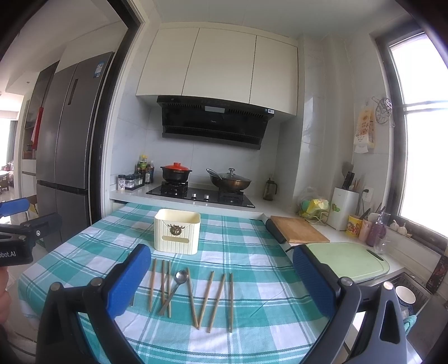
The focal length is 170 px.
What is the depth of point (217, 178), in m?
1.219
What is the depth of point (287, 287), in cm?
44.9
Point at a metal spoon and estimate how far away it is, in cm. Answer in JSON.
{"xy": [181, 277], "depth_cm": 43.9}
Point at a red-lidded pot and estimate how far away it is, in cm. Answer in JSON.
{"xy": [175, 172], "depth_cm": 123.4}
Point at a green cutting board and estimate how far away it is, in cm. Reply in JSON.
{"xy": [349, 259], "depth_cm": 48.2}
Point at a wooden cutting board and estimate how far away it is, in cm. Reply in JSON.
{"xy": [296, 230], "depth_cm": 74.4}
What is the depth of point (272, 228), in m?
0.835
